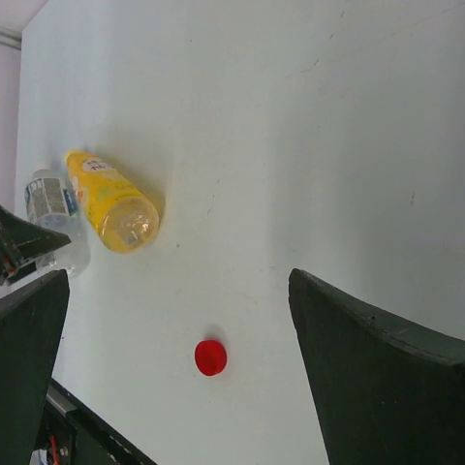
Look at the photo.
Seen from the reverse side of a transparent slide of this photo, which side of the red cap at <211, 357> is the yellow bottle at <123, 217> on: right or left?

right

Is the yellow bottle at <123, 217> less or more of a hazard to an arm working on the right side of the view than to one on the left?

less

A scan reads the image's pixels row by row starting from the bottom. Which does it reach first, the red cap at <211, 357> or the yellow bottle at <123, 217>?

the red cap

